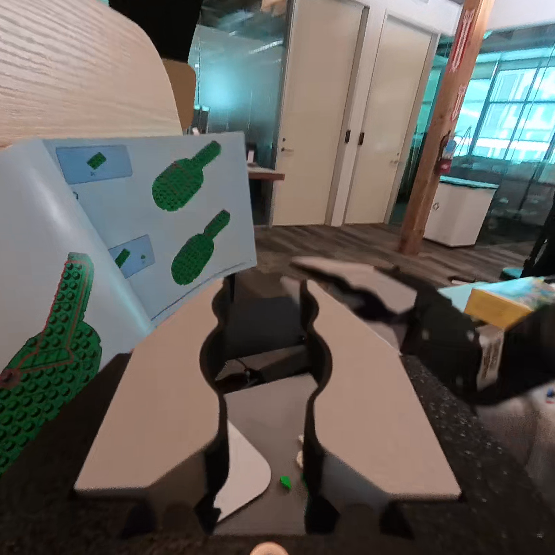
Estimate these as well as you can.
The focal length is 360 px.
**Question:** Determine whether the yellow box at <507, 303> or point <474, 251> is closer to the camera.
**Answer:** yellow box at <507, 303>

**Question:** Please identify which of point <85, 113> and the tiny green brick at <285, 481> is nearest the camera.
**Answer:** point <85, 113>

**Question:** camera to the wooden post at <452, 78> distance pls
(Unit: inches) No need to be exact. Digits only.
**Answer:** 141

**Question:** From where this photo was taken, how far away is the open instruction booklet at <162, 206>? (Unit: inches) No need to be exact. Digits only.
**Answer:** 11

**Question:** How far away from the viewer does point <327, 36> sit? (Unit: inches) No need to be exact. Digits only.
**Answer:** 166

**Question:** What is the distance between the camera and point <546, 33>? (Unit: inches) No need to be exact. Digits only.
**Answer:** 177

